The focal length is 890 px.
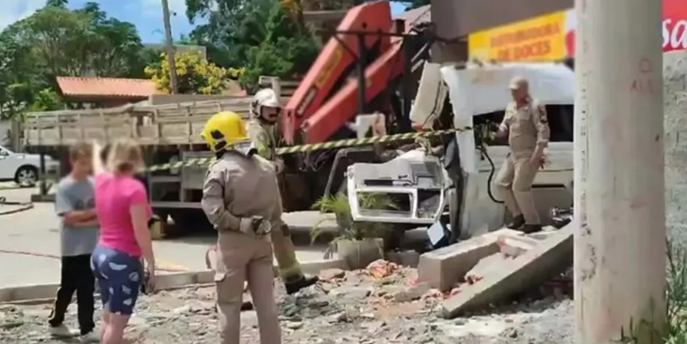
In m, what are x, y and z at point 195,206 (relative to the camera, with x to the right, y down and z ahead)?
(-1.72, 0.40, 10.34)

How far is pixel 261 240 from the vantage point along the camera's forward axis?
5.07 meters

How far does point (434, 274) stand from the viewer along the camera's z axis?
7161 millimetres

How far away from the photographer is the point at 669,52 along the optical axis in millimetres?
5857

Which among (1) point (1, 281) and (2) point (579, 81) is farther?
(1) point (1, 281)

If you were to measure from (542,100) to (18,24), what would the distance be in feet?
15.4

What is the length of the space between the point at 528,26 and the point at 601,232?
237 centimetres

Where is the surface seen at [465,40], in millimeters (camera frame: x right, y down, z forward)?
(1052, -1138, 7669)

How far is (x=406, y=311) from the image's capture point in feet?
21.7

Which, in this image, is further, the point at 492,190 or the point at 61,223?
the point at 492,190

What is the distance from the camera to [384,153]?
9.60 meters

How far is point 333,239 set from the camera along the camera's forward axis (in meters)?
9.43

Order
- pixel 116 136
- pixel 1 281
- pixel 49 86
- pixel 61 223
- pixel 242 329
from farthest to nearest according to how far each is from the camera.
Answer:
1. pixel 1 281
2. pixel 242 329
3. pixel 61 223
4. pixel 49 86
5. pixel 116 136

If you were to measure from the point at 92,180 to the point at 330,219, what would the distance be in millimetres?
6328

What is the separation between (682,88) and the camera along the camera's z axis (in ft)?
17.8

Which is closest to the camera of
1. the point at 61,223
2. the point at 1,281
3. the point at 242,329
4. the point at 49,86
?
the point at 49,86

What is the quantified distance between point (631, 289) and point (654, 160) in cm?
66

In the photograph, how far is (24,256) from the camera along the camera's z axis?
33.2 ft

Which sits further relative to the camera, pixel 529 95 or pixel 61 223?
pixel 529 95

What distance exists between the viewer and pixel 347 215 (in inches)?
351

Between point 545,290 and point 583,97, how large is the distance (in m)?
2.44

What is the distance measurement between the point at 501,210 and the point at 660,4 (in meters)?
4.15

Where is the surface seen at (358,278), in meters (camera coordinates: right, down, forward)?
(0.13, 0.96, 8.00)
